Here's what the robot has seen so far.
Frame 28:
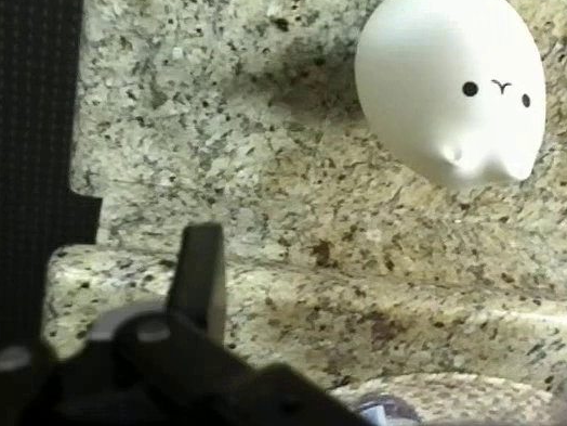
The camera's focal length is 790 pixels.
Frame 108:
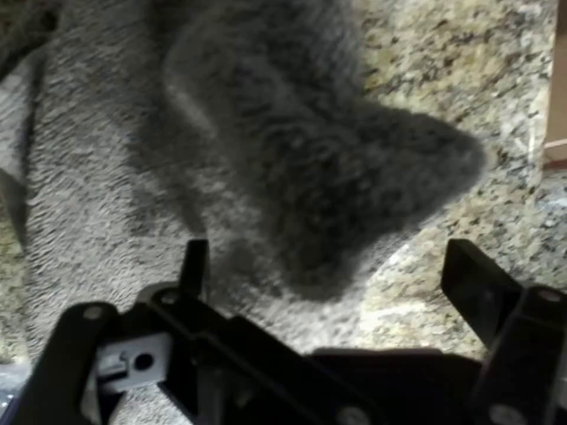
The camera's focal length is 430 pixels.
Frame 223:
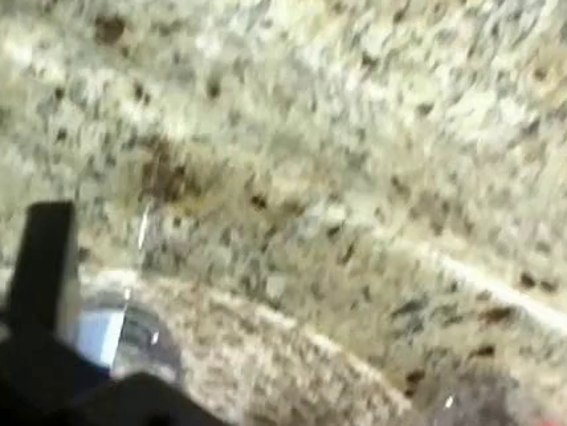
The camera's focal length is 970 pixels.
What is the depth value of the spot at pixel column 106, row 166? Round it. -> I'd estimate 16 in.
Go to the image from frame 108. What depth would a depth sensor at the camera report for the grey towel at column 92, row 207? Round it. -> Somewhere near 7 in.
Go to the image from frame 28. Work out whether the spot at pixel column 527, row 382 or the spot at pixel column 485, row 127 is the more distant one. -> The spot at pixel column 527, row 382 sits farther back.
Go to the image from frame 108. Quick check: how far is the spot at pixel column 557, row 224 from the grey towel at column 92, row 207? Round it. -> 11 in
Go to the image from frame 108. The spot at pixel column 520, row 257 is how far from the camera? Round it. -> It's 12 in away.
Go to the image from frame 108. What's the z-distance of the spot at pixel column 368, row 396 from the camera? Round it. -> I'd say 3 in.
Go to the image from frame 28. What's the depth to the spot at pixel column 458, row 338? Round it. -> Looks like 24 in.
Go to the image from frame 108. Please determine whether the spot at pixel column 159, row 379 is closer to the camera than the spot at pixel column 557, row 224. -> yes
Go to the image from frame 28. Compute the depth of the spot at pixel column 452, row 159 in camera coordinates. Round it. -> 18 in from the camera.
